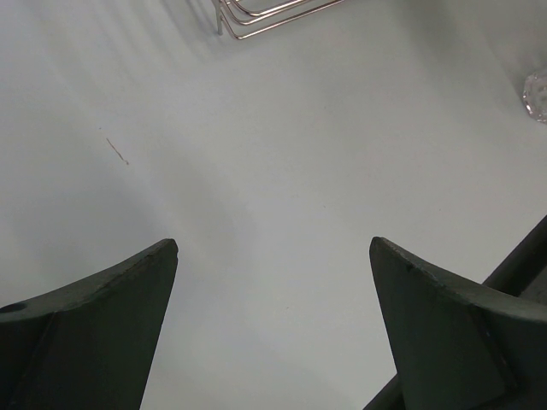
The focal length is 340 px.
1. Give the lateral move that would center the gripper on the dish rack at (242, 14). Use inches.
Left: 1.0in.
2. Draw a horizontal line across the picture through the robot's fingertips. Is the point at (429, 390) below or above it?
Below.
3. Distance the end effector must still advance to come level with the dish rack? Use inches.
9.0in.
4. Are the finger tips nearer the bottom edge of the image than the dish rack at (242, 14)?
Yes.
